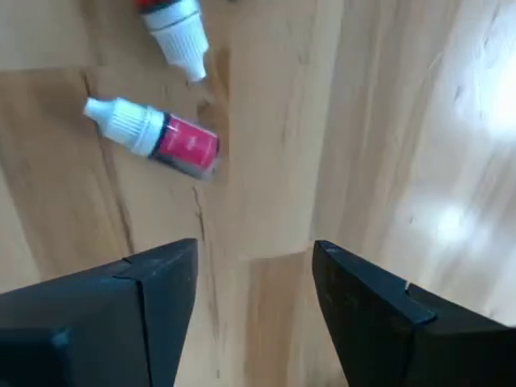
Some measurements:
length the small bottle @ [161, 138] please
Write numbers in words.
Five centimetres.
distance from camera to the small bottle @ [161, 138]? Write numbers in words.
Thirteen centimetres.
